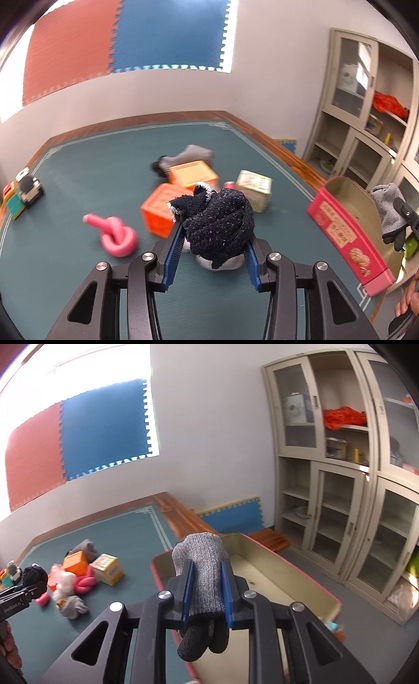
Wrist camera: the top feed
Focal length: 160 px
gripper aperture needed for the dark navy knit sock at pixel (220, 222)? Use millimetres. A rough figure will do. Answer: 50
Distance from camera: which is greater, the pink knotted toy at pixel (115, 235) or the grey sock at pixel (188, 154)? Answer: grey sock
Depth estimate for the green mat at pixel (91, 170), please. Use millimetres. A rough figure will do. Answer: 304
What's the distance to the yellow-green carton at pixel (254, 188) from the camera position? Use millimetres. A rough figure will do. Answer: 239
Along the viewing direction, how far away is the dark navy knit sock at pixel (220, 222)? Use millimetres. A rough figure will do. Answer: 99
